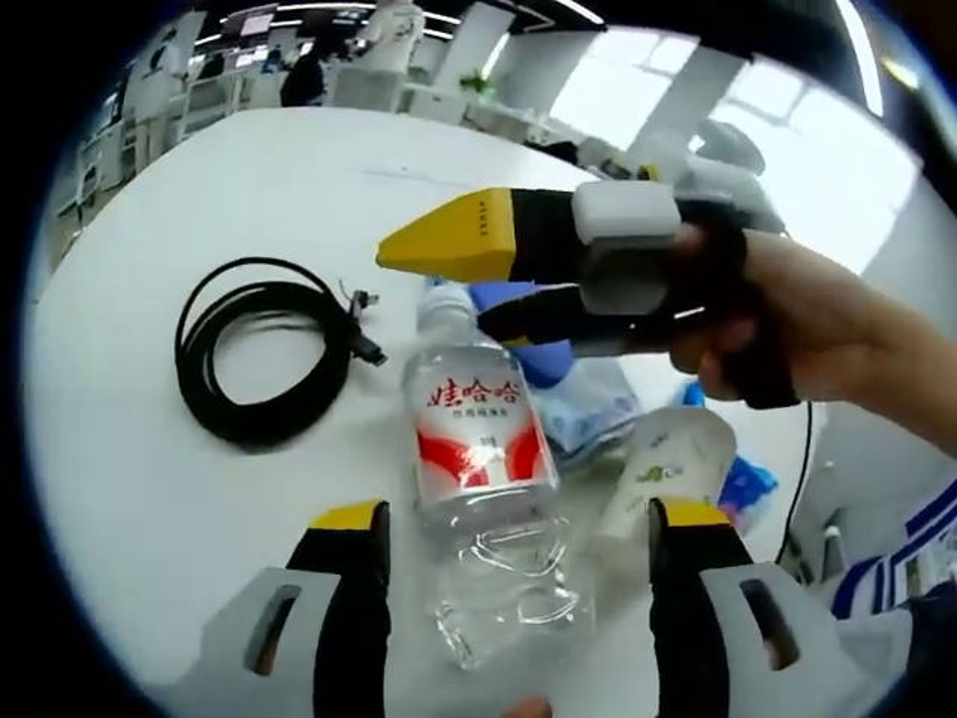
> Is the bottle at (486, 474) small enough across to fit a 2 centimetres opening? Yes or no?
no
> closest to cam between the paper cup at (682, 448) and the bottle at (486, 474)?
bottle
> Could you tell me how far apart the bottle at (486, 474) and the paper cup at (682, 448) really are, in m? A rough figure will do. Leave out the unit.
0.10
